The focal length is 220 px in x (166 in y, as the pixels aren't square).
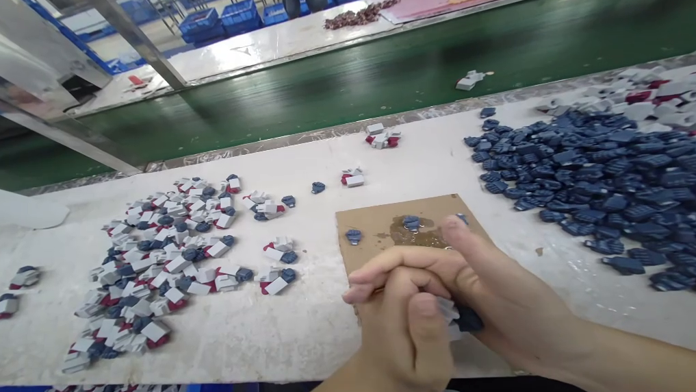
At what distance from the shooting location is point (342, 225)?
28.4 cm

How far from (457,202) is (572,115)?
23.7 centimetres

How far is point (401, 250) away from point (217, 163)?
1.251 ft

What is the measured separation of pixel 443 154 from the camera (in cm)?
34.7

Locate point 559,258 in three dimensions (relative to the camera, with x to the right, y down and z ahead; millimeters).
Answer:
(207, 84, 257)

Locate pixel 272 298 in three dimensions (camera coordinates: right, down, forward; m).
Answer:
(-0.088, 0.159, 0.236)

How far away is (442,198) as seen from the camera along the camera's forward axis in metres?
0.300

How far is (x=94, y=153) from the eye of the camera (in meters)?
0.304

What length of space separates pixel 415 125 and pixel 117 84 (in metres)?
1.128

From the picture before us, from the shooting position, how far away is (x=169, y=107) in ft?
1.924

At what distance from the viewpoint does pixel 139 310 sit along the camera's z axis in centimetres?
21.2

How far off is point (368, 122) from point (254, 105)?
389 millimetres

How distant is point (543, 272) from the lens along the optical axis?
0.250 metres

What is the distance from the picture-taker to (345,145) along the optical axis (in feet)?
1.220

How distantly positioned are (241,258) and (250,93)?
0.600 metres

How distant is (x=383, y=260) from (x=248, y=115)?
64.7cm

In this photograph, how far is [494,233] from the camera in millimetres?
273

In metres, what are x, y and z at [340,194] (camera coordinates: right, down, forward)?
(-0.013, -0.002, 0.316)
